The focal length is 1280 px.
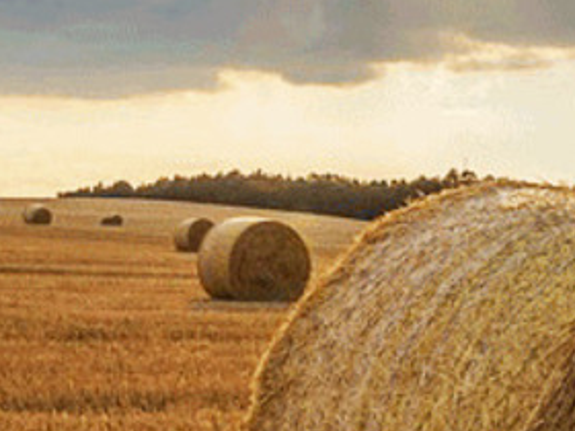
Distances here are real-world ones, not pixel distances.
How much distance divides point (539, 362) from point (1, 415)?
19.9 feet

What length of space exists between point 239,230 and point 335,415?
15.2m

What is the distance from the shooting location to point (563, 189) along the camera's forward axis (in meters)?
5.18

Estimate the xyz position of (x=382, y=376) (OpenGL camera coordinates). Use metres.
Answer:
(0.33, -0.56, -4.49)

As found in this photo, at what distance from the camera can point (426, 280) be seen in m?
4.73

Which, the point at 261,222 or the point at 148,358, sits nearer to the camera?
the point at 148,358

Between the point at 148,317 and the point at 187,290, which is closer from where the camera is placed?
the point at 148,317

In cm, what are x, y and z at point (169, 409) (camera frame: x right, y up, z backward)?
(-91, -150, -982)

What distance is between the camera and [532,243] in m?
4.56

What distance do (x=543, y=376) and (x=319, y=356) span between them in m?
1.07

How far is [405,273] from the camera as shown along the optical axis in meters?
4.86

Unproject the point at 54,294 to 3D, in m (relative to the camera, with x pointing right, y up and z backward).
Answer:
(-3.67, -1.24, -19.97)

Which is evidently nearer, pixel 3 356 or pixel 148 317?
pixel 3 356

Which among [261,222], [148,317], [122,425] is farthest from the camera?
[261,222]

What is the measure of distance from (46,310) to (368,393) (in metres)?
12.8

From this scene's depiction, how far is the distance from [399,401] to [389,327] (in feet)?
1.21

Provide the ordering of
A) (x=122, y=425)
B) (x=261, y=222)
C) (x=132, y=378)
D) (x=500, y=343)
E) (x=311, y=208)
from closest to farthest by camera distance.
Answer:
1. (x=500, y=343)
2. (x=122, y=425)
3. (x=132, y=378)
4. (x=261, y=222)
5. (x=311, y=208)

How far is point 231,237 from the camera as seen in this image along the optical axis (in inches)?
776

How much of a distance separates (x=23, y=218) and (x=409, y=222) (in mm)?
46220

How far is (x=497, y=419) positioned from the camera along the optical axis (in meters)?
4.00

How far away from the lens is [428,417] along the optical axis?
165 inches

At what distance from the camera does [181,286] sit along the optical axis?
22.7 meters

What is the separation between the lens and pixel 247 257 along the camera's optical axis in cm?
1944
